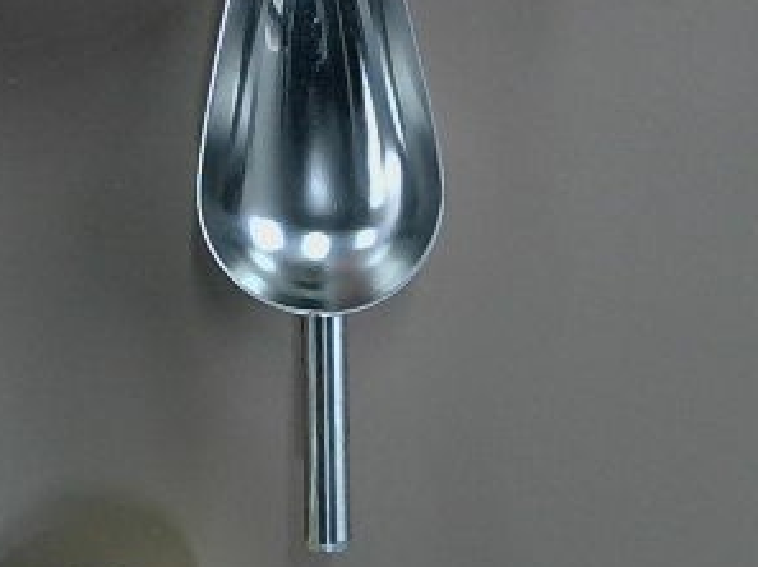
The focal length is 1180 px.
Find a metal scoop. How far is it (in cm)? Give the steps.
Position in the image: (317, 180)
Opposite edges: (213, 251), (427, 251)
Apparent span = 427 - 213 = 214 px
True span ≈ 8.5 cm
Depth = focal length * true span / apparent span = 1180 * 8.5 / 214 = 46.9 cm
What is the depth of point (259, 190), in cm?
46.6
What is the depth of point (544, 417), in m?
0.522
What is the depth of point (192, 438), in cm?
51.2
